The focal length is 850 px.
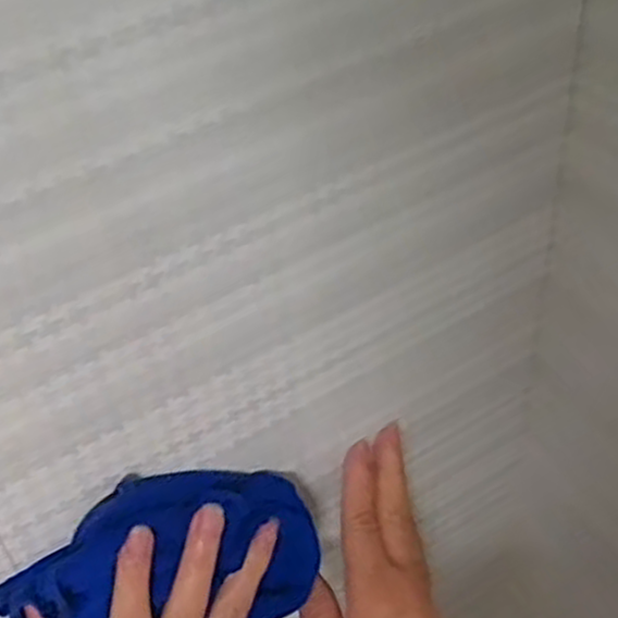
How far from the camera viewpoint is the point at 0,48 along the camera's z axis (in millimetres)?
233

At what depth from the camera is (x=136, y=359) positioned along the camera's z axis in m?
0.325

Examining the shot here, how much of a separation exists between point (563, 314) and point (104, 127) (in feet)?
0.925

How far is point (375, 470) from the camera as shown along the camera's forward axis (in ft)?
1.419

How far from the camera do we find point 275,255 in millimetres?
338

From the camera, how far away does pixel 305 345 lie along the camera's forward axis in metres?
0.376

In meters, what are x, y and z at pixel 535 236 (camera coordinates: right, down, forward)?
(0.115, -0.037, 0.438)

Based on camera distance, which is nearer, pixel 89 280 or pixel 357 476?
pixel 89 280

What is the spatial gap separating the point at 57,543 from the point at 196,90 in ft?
0.646

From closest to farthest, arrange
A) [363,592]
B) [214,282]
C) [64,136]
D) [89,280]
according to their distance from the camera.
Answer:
[64,136] < [89,280] < [214,282] < [363,592]

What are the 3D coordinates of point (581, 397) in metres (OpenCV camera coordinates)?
(0.149, 0.049, 0.474)

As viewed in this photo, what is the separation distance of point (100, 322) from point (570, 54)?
0.232 meters

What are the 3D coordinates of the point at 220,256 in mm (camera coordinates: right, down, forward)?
(-33, -20, 318)

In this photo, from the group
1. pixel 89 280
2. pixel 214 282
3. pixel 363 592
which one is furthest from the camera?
pixel 363 592

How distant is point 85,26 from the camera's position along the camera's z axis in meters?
0.243

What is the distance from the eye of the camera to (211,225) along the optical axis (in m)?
0.309

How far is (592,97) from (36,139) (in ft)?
0.799

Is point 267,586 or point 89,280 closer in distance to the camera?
point 89,280

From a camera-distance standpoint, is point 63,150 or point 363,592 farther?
point 363,592

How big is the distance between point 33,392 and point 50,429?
20 millimetres

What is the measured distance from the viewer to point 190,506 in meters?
0.372

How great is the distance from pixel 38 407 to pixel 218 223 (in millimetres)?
94

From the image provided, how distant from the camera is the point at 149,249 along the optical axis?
30.0 cm
